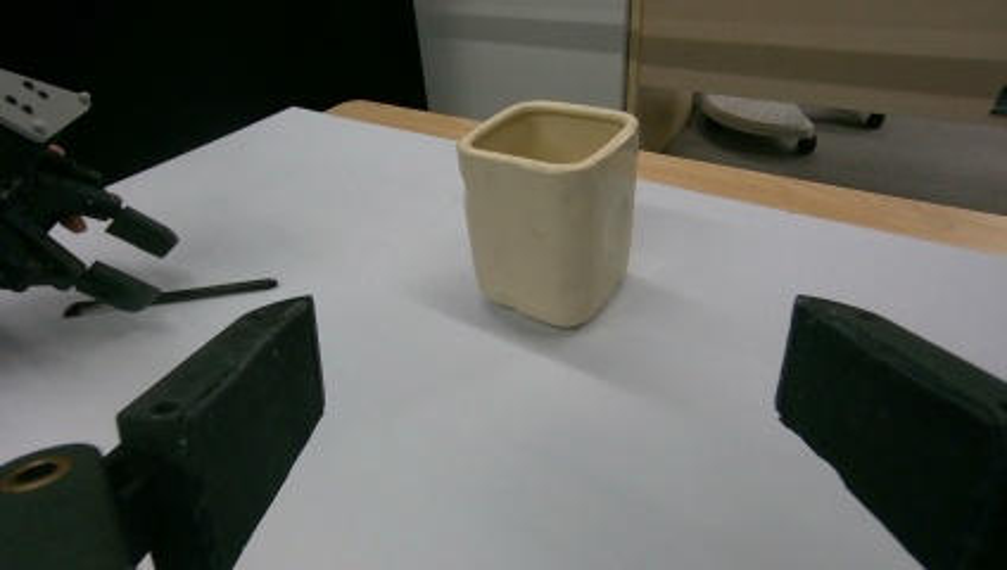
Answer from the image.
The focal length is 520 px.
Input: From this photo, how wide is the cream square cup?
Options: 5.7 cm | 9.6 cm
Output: 9.6 cm
